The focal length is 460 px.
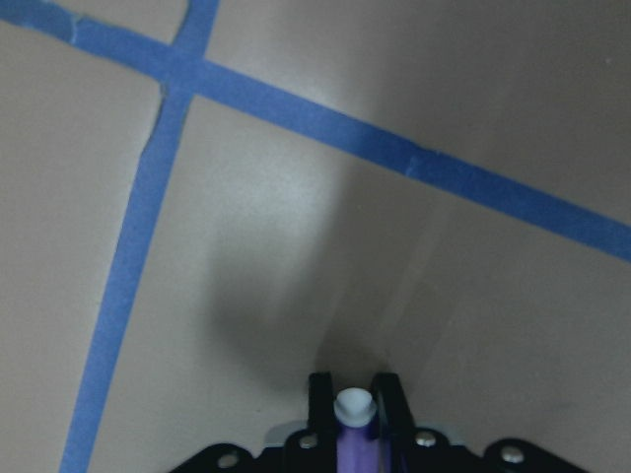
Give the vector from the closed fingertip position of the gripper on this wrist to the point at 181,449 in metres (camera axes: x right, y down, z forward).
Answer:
(-0.062, 0.020, 0.006)

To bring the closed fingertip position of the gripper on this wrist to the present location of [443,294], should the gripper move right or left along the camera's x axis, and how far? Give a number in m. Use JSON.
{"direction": "right", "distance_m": 0.027}

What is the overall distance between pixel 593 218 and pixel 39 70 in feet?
0.554

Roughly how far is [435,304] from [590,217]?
0.053m

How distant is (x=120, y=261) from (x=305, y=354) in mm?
67

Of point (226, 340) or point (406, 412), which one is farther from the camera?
point (226, 340)

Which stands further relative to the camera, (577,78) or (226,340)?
(226,340)

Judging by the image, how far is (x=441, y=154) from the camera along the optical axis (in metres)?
0.134

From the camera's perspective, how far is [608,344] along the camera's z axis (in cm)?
14.8

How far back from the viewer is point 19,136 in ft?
0.453

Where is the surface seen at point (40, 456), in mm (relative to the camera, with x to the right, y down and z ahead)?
(-104, 82, 171)

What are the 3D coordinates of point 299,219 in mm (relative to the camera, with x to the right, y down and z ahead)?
(-6, -6, 141)

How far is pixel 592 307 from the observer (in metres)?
0.145

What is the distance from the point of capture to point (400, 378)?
15.5 centimetres

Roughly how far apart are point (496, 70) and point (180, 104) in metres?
0.090

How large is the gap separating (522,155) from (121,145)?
0.118 meters

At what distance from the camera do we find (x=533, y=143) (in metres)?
0.132

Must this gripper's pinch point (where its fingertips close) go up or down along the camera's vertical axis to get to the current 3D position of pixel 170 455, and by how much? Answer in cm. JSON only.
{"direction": "down", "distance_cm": 2.2}

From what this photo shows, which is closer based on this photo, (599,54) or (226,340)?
(599,54)

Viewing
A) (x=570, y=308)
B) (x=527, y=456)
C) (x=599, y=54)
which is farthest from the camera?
(x=570, y=308)

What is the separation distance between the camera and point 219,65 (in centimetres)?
13.0

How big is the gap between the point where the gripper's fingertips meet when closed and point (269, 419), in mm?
30

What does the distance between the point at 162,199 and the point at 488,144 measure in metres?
0.099

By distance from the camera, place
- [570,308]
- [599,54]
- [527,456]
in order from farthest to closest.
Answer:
[570,308] → [599,54] → [527,456]

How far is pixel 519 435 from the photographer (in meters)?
0.158

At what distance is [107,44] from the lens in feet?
0.426

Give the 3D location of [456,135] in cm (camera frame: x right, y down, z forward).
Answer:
(4.0, -3.0, 13.2)
